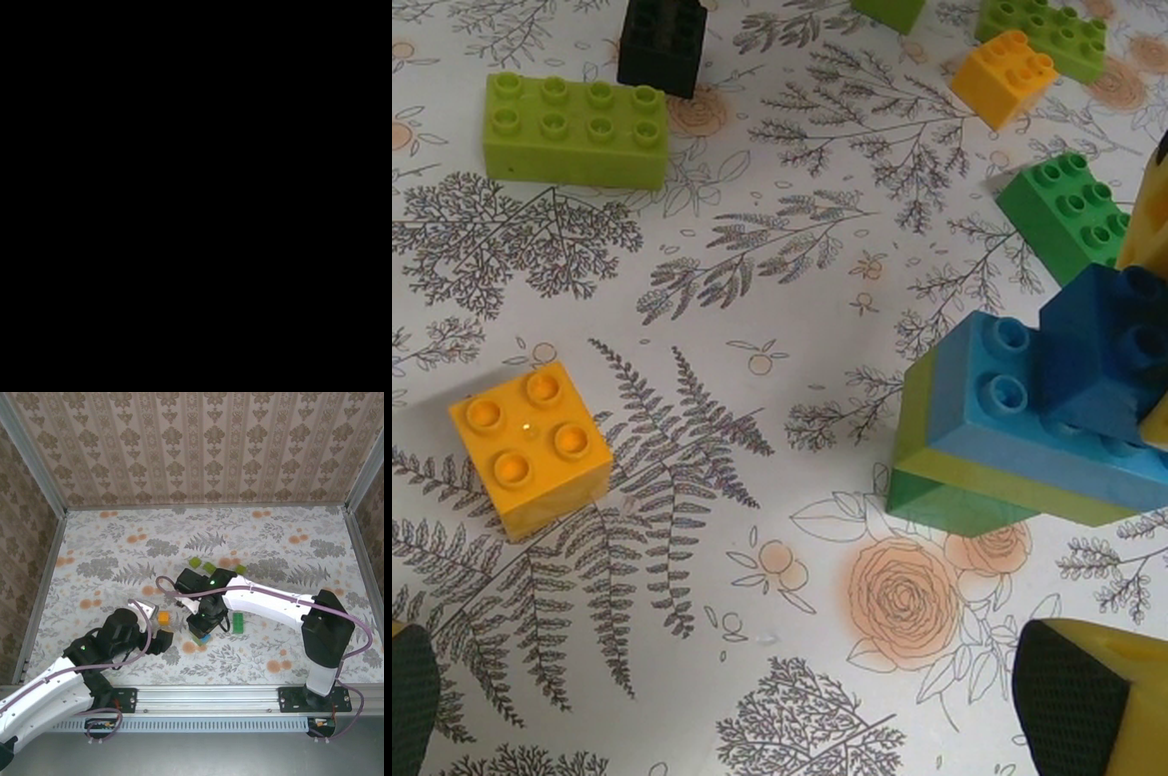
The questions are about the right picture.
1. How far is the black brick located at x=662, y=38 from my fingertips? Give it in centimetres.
approximately 24.5 cm
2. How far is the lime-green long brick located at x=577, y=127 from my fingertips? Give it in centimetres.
approximately 20.1 cm
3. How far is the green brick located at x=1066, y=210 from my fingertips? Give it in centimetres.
approximately 24.7 cm
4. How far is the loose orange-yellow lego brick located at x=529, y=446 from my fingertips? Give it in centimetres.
approximately 9.2 cm
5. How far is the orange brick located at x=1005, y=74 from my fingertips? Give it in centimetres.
approximately 29.6 cm
